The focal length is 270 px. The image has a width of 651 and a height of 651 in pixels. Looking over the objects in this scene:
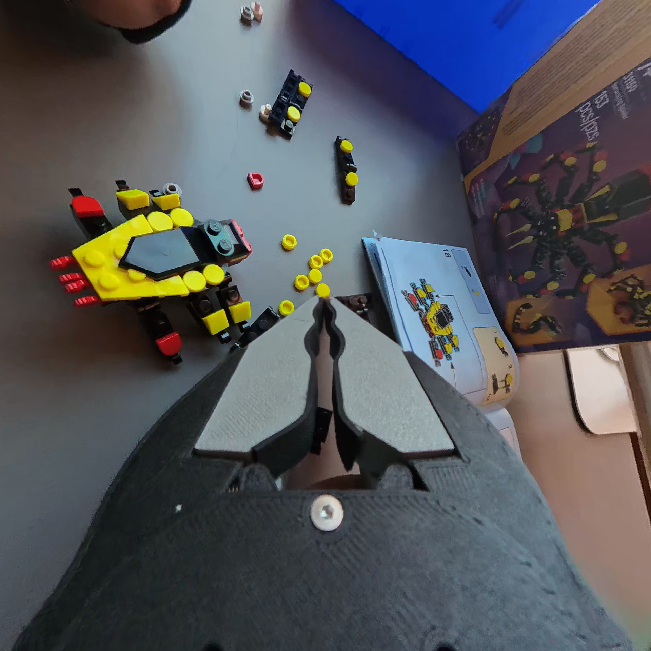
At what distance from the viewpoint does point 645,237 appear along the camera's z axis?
14.1 centimetres

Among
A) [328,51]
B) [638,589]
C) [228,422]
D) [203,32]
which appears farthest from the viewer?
[638,589]

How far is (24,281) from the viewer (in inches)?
3.99

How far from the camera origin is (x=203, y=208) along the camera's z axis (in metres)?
0.136

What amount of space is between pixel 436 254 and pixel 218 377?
175mm

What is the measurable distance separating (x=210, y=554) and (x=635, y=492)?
1.345 ft

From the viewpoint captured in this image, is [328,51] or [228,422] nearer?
[228,422]

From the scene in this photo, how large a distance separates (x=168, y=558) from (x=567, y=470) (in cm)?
29.9

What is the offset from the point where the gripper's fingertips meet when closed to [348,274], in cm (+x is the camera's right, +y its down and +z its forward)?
(1.5, -1.7, 1.4)

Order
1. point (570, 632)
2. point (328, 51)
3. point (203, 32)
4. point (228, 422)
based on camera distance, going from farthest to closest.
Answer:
point (328, 51)
point (203, 32)
point (228, 422)
point (570, 632)

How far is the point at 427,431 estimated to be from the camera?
69mm

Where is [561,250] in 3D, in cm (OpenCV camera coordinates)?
(15.0, -4.8, 17.4)

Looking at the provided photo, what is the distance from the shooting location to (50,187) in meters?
0.110

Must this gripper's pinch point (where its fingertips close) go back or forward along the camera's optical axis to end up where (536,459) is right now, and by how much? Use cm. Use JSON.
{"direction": "forward", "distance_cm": 5.8}

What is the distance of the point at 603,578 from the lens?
218 mm

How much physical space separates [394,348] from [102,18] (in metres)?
0.174

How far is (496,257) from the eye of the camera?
0.212 meters

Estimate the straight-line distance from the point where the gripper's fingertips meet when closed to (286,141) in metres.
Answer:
0.101

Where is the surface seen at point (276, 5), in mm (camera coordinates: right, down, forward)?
(-33, -214, 183)

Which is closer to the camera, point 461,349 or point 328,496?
point 328,496

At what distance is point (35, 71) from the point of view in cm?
11.6

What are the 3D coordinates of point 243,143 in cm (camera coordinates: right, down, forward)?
(-4.6, -10.2, 15.3)

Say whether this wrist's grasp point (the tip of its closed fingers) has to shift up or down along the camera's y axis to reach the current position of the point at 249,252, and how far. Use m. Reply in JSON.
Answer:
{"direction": "up", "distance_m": 0.018}

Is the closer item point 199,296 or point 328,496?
point 328,496

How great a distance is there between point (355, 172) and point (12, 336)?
0.193 m

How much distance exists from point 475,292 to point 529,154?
0.331 feet

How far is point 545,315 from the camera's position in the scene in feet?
0.597
